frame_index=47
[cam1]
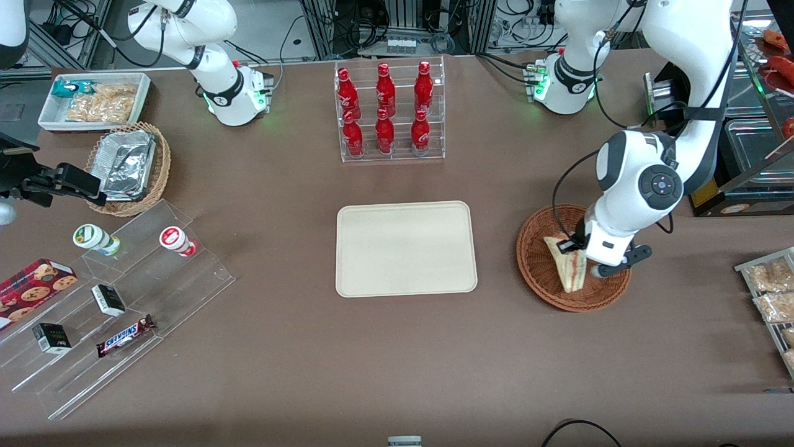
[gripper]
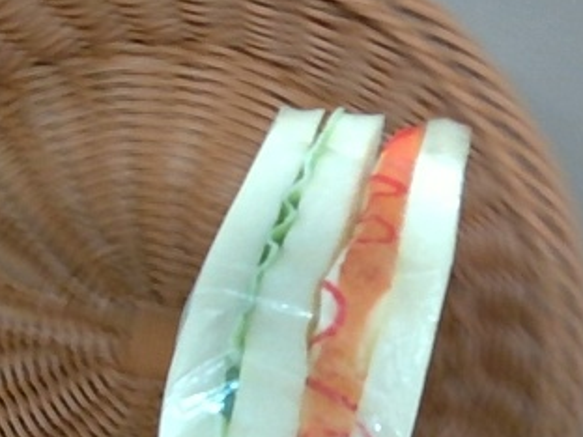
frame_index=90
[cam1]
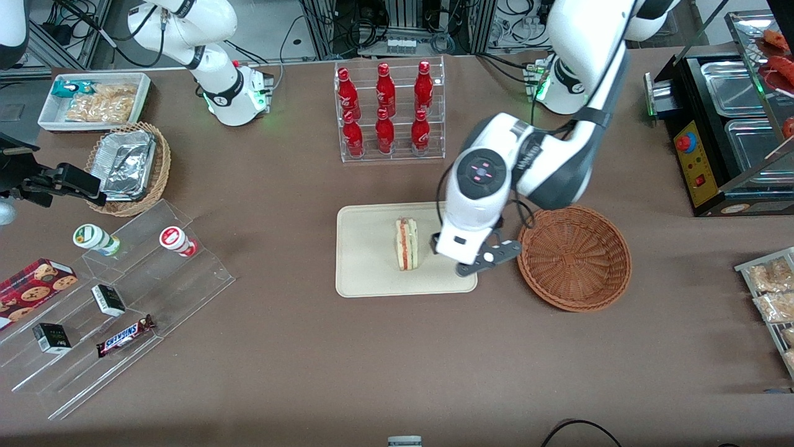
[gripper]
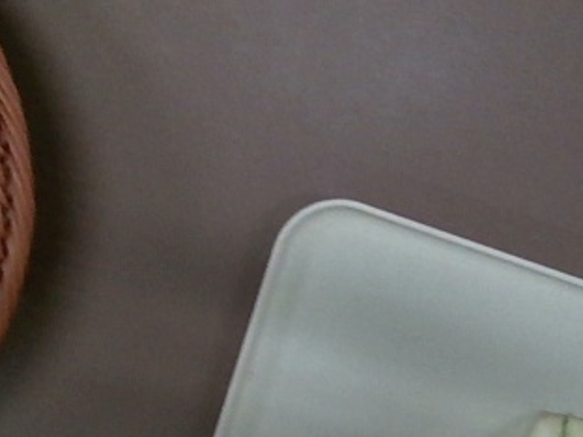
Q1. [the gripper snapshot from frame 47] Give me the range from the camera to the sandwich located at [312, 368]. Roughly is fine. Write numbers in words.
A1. Thirteen centimetres.

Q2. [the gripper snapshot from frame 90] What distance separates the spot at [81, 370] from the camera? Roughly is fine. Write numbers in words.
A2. Thirty-nine centimetres.

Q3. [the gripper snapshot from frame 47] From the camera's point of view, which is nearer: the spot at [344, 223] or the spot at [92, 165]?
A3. The spot at [344, 223].

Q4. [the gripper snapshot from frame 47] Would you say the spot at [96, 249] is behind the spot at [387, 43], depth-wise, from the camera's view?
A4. Yep.

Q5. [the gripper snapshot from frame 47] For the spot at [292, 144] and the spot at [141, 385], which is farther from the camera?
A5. The spot at [141, 385].

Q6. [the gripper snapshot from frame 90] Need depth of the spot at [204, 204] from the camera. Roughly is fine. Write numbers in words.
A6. Thirty-eight centimetres.

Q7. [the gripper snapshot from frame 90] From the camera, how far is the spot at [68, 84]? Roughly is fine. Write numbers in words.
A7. Thirty-eight centimetres.

